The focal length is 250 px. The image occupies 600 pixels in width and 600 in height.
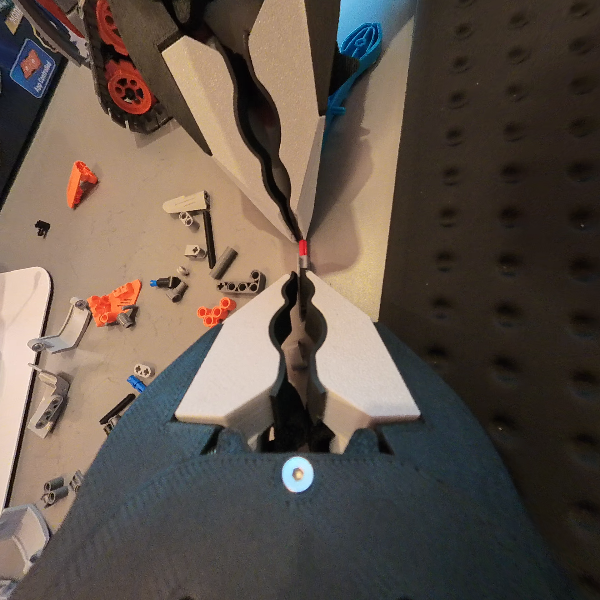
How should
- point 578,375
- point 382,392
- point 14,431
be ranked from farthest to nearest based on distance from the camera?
point 14,431 > point 578,375 > point 382,392

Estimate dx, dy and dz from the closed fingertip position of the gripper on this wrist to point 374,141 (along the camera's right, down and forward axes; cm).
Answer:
(4.7, -8.5, 0.9)

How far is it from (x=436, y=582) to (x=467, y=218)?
0.124 metres

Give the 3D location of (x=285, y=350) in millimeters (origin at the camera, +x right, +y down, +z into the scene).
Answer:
(-8, 29, 147)

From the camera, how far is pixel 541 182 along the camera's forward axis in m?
0.108

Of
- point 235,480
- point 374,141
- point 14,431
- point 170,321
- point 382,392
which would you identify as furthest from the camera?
point 14,431

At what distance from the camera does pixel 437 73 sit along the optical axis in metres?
0.135

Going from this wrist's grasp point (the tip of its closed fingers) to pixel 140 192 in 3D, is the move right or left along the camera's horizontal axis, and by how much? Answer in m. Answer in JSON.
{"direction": "left", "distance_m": 0.140}

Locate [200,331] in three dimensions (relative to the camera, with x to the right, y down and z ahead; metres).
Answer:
(-0.068, 0.021, 0.172)

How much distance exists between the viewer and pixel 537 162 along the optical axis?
11.1 centimetres

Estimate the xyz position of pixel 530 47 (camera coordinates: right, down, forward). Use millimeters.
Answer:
(111, -122, 122)

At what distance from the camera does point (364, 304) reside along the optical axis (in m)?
0.141

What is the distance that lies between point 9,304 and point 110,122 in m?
0.205

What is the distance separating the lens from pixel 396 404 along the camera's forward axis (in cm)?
6.6

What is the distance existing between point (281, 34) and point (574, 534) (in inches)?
8.17

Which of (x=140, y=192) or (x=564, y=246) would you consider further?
(x=140, y=192)

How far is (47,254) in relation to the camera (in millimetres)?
244

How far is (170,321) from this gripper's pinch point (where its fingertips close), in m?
0.102

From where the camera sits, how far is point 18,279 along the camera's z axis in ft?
0.802

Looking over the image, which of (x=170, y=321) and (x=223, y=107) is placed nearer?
(x=223, y=107)

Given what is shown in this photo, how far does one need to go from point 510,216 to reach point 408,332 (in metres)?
0.066

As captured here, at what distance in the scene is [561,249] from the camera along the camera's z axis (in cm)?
10.1

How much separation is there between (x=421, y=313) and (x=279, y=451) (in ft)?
0.344

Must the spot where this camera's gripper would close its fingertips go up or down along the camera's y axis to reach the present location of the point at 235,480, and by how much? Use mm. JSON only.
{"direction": "down", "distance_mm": 50}

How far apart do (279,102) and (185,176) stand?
5.10 inches

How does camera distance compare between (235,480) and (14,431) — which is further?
(14,431)

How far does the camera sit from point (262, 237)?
6.77 inches
